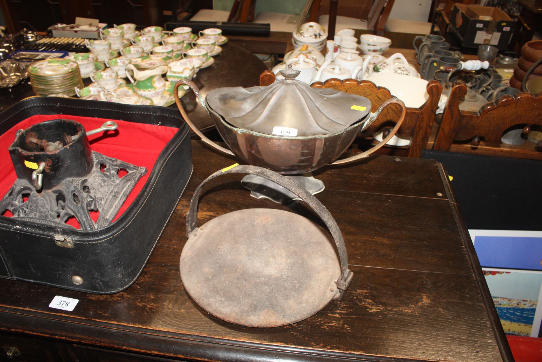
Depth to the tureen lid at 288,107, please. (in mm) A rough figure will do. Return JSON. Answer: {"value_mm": 874}
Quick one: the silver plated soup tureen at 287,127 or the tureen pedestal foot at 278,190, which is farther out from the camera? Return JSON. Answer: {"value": "tureen pedestal foot"}
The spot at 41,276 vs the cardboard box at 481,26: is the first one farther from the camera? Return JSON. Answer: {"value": false}
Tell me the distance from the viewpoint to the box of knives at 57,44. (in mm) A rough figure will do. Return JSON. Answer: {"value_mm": 1795}
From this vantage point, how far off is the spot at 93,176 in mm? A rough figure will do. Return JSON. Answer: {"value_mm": 905}
